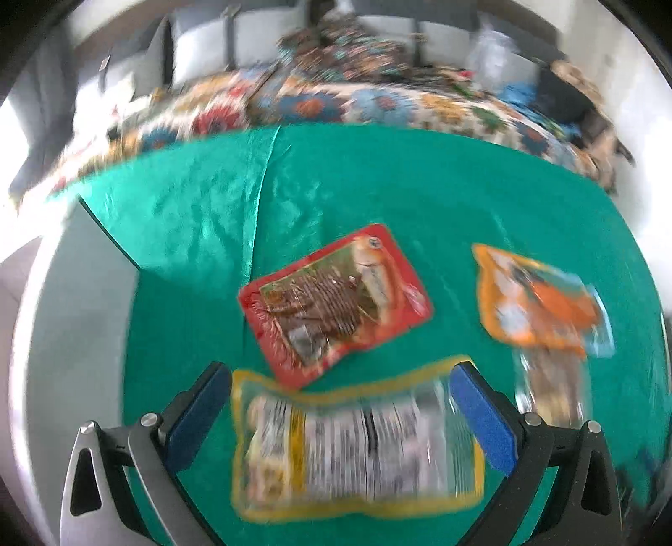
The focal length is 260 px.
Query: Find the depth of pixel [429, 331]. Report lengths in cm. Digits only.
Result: 17.1
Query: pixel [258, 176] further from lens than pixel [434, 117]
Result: no
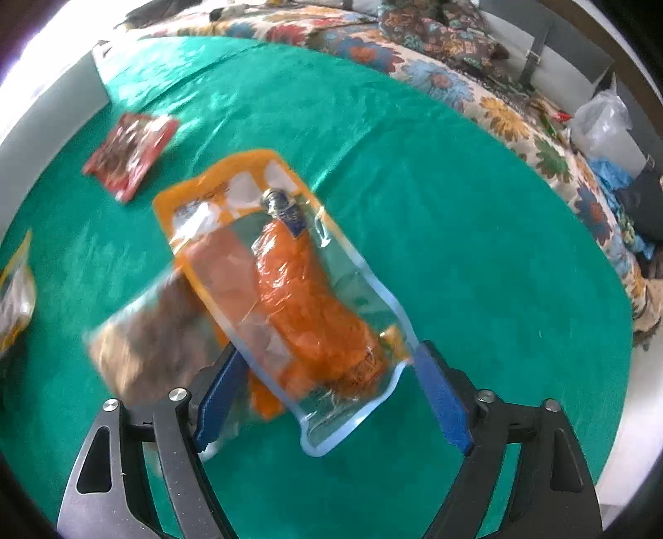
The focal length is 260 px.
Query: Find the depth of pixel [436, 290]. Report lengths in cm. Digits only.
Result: 14.1
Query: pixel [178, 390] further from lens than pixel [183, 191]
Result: no
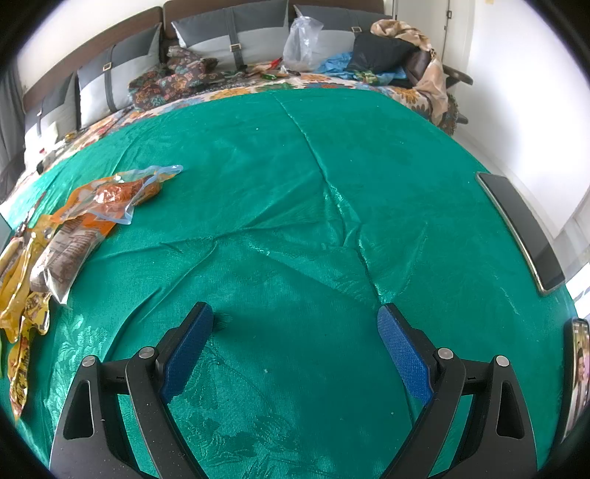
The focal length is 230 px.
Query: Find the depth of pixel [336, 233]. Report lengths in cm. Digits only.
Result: 14.8
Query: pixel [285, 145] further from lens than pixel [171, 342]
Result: yes
